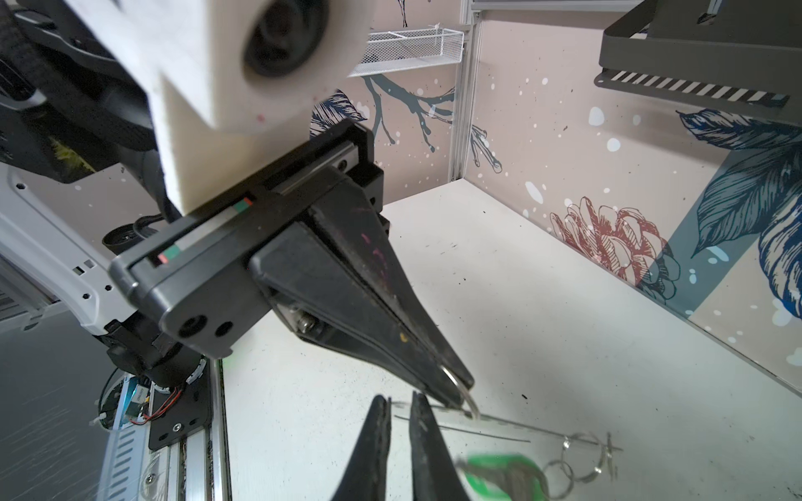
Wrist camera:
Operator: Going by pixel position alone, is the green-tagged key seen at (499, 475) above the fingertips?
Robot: No.
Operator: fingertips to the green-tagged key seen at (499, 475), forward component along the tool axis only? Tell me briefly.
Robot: Something like 122 millimetres.
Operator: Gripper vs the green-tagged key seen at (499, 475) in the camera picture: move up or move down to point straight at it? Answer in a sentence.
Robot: That's a move down.
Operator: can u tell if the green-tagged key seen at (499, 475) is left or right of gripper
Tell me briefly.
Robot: Confirmed: right.
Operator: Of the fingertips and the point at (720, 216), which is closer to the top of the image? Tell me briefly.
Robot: The point at (720, 216) is closer to the top edge than the fingertips.
